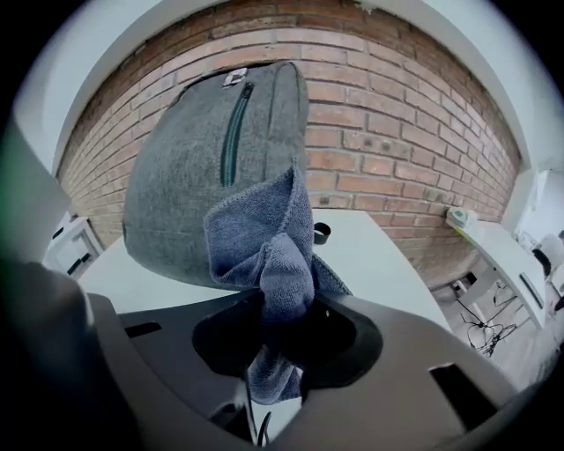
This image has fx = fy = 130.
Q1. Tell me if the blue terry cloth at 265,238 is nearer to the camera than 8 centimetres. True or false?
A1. false

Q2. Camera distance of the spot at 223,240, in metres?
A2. 0.104 metres

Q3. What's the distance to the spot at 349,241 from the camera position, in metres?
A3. 0.269 metres

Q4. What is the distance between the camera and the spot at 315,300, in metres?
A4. 0.079 metres

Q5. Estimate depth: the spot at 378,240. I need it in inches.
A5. 10.6 inches

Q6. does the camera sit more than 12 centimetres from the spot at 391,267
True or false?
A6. true

